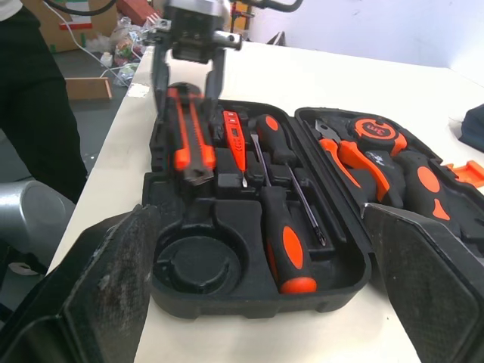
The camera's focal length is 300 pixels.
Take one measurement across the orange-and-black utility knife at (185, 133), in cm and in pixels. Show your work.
Physical span ≈ 3.1 cm
Opposite edges: (172, 136), (208, 130)
Span in the image = √((208 − 172)² + (136 − 130)²) = 36 px
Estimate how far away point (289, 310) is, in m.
0.171
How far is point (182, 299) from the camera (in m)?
0.154
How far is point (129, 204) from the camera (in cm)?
23.2
